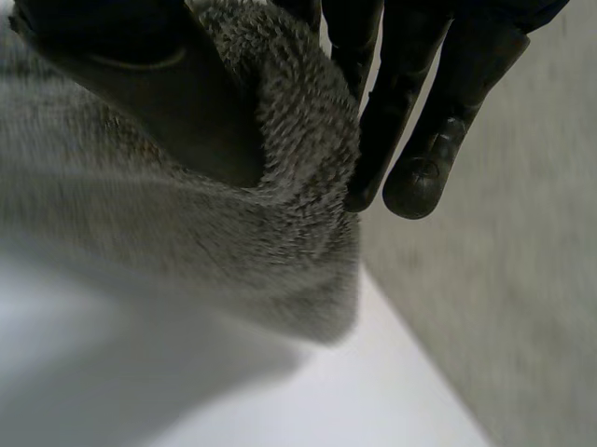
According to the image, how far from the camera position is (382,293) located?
23.46 inches

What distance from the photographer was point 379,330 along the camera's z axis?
496 mm

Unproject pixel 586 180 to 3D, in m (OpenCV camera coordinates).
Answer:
(0.378, -0.052, 0.473)

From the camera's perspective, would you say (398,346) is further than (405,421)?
Yes

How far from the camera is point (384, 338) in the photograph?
49.1cm

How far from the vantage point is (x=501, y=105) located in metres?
0.52

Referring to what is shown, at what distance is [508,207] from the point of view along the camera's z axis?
0.52m

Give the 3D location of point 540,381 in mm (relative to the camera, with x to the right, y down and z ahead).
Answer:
(338, 222, 501)

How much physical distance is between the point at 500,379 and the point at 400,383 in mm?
189

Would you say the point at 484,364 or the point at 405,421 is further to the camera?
the point at 484,364

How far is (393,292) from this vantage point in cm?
59.3

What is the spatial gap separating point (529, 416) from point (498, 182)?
332 millimetres

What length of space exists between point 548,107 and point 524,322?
29.7 cm

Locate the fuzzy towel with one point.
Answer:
(187, 242)

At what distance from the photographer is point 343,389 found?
13.80 inches

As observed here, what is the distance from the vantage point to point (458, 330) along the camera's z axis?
54.9 cm

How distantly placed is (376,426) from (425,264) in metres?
0.28
